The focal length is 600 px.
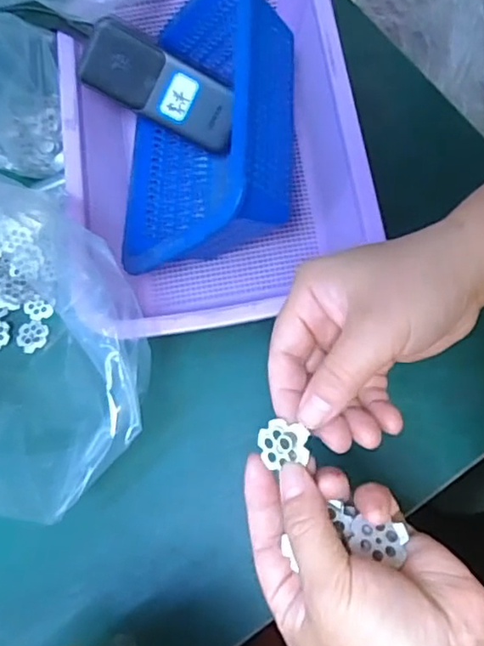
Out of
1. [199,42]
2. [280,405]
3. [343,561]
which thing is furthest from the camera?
[199,42]

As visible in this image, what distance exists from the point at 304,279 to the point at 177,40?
0.333 metres

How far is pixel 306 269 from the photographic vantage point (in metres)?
0.284

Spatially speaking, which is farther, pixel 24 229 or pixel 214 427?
pixel 24 229

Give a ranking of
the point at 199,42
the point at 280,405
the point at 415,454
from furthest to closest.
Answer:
the point at 199,42 → the point at 415,454 → the point at 280,405

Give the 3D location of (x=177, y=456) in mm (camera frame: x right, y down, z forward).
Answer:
(-47, 99, 461)

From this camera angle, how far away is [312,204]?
1.689 ft

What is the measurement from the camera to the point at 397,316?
0.821 ft

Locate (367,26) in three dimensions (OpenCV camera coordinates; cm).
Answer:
(11.8, -27.7, 54.0)

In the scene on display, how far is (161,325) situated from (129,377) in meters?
0.044

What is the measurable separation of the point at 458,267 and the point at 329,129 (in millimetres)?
244

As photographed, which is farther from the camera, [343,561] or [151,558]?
[151,558]

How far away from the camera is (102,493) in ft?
1.503

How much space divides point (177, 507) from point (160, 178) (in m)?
0.269

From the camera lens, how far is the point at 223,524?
457 millimetres

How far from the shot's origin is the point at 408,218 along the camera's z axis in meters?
0.511

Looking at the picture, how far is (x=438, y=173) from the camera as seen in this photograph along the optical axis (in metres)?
0.510

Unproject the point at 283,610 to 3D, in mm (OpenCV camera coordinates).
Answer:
(19, 124, 267)

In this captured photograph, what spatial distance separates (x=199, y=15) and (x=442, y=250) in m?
0.334

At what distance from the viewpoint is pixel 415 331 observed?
253 mm

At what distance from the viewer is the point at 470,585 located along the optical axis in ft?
0.790

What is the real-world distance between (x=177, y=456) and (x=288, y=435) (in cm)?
20.8

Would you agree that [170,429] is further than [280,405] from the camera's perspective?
Yes
